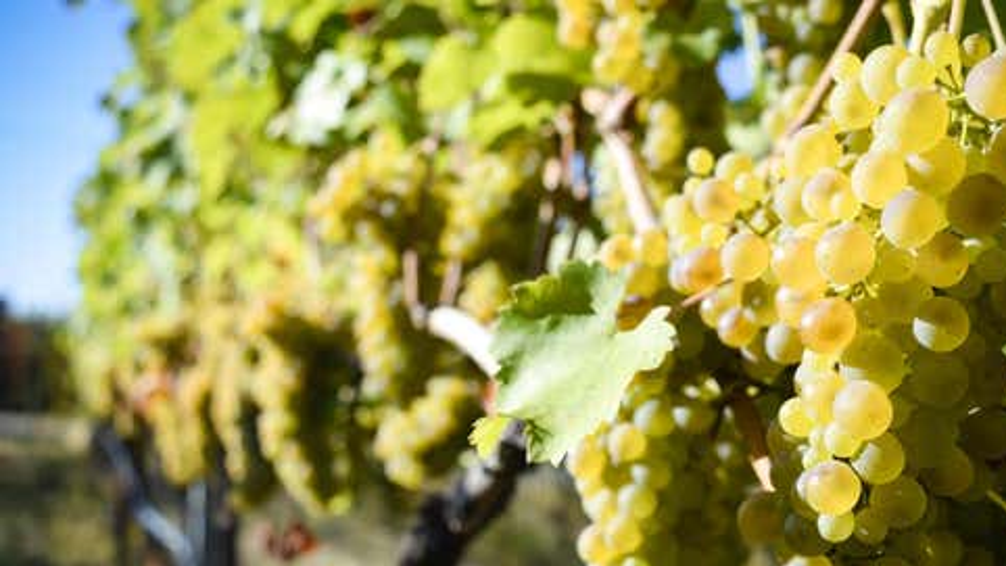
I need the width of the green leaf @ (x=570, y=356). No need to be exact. 57 millimetres
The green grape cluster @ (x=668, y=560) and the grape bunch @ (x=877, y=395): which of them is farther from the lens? The green grape cluster
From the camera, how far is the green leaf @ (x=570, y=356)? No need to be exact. 479 millimetres
